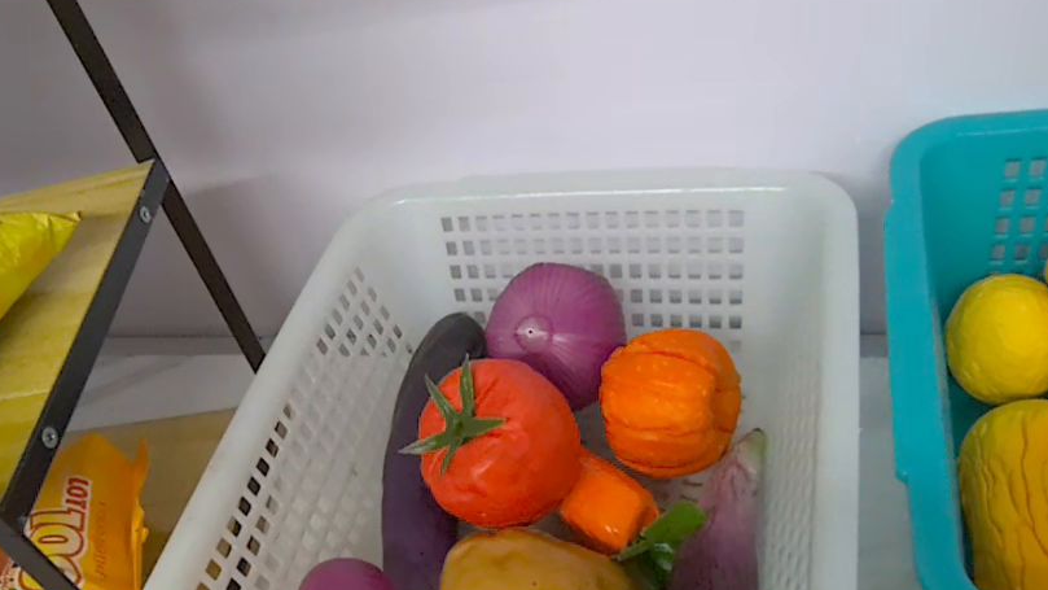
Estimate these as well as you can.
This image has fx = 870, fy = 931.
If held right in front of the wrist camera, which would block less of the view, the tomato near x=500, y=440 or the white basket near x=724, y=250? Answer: the tomato
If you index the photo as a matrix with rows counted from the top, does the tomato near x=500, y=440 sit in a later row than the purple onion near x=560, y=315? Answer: yes
